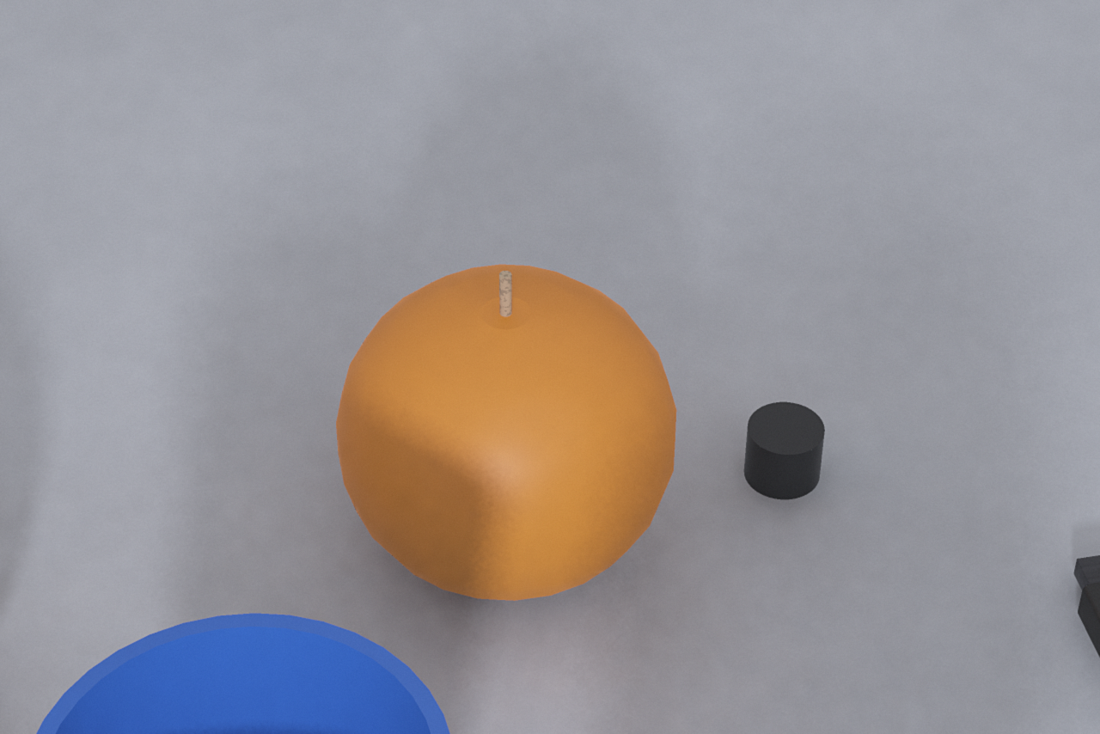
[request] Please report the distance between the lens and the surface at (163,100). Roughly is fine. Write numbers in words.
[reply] Sixty-seven centimetres
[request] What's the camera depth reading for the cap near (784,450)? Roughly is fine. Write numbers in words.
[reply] Fifty-four centimetres
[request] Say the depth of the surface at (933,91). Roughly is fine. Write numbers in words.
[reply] Sixty-seven centimetres
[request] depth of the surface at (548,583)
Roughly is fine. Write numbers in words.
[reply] Fifty centimetres
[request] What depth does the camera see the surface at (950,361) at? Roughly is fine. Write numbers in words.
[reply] Fifty-nine centimetres
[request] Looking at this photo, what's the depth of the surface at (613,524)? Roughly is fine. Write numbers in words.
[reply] Fifty centimetres
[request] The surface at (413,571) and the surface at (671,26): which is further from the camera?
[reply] The surface at (671,26)
